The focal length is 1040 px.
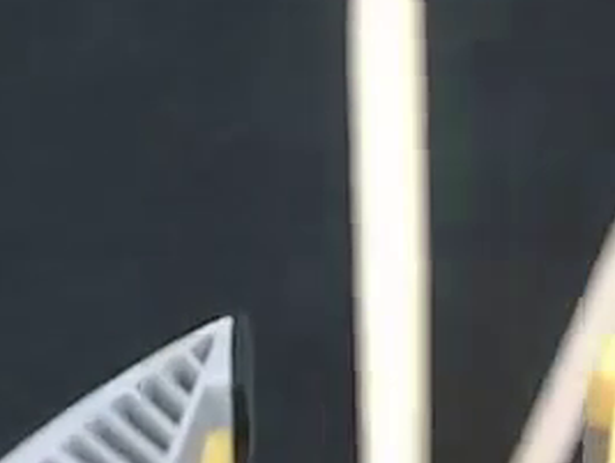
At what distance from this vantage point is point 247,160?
22.5cm

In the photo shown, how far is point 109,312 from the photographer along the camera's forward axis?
0.219 meters

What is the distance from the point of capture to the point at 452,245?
23.5 centimetres

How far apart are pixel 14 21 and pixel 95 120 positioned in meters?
0.026

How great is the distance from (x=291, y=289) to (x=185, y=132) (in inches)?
1.60

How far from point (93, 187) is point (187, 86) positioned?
0.029 metres

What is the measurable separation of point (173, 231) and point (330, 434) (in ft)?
0.182

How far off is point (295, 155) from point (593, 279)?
0.246 feet

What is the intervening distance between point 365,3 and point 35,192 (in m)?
0.083

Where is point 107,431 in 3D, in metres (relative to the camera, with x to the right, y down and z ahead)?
(-0.020, 0.020, 0.108)

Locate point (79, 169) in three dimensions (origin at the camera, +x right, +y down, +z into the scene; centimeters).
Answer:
(-4.8, -1.3, 21.8)

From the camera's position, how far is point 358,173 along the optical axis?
0.230 meters

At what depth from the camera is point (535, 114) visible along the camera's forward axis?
0.785ft

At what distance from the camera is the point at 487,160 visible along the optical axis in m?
0.237

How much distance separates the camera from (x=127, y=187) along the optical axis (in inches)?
8.65

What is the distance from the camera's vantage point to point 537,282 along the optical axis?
0.239 meters

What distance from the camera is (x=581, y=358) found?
241 mm

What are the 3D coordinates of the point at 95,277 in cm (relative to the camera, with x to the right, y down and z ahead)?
(-4.4, 1.0, 21.8)
